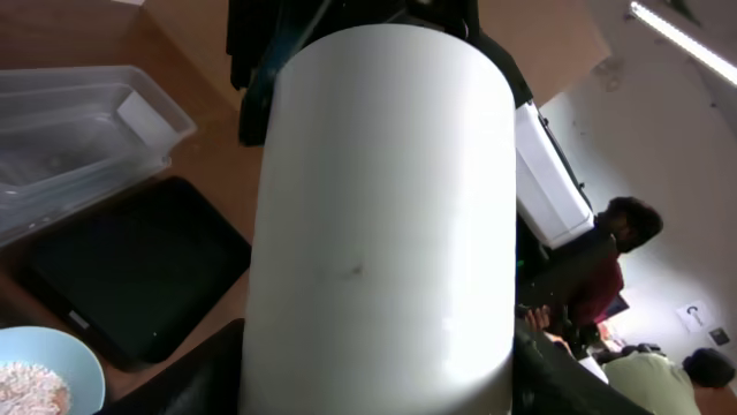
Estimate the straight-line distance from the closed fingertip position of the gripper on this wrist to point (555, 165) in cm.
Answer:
28.9

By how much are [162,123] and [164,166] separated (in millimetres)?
75

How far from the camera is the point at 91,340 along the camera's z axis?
0.395 metres

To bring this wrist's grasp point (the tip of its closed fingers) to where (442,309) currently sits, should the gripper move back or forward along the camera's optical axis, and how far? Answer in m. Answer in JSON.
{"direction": "back", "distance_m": 0.026}

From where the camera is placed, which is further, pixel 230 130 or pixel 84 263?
pixel 230 130

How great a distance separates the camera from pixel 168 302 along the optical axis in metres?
0.500

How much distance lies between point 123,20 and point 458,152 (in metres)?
1.010

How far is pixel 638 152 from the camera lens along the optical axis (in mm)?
2905

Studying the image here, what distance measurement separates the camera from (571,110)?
299.2 centimetres

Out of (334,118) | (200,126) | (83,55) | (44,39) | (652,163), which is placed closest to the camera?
(334,118)

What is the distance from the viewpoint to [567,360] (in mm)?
70

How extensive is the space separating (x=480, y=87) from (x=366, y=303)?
0.055m

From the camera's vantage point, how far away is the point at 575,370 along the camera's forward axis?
0.067 meters

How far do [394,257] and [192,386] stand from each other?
4.3 cm

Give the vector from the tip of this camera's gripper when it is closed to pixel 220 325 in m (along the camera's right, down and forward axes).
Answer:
(-0.220, 0.138, 0.449)

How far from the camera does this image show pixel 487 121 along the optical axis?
85 millimetres

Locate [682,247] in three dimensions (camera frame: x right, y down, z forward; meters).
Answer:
(2.500, 0.314, 2.976)

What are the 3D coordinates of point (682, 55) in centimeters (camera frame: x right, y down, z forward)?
(223.7, -109.6, 266.4)

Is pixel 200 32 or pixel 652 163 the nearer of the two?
pixel 200 32

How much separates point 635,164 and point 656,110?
422 millimetres

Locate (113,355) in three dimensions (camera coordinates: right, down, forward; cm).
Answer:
(-27.9, 15.9, 40.1)

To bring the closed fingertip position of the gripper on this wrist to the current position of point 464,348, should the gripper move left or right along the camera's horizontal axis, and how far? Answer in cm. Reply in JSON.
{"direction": "right", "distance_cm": 1.8}

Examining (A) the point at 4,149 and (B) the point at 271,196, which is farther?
(A) the point at 4,149

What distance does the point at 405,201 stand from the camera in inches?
2.84

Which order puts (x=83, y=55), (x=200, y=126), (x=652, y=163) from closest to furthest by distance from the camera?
1. (x=83, y=55)
2. (x=200, y=126)
3. (x=652, y=163)

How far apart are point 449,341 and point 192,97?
3.050 ft

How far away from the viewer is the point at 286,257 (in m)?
0.075
